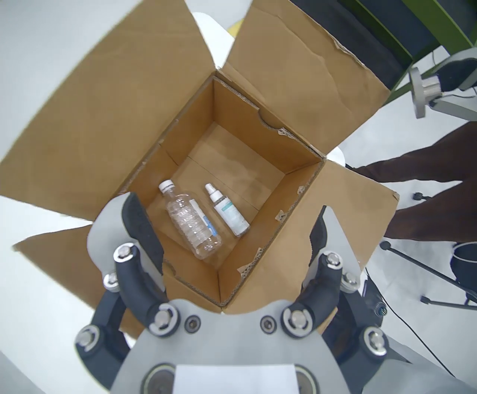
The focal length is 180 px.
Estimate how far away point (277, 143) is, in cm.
35.6
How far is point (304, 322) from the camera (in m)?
0.057
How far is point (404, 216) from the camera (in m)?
0.727
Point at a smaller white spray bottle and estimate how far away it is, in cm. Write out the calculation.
Location: (227, 213)
Edges: (206, 184), (244, 232)
Size in pixels = sqrt((244 - 206)**2 + (232 - 184)**2) = 61 px
Actual size ~ 13.7 cm
Depth = focal length * actual size / size in pixels = 180 * 13.7 / 61 = 40.4 cm
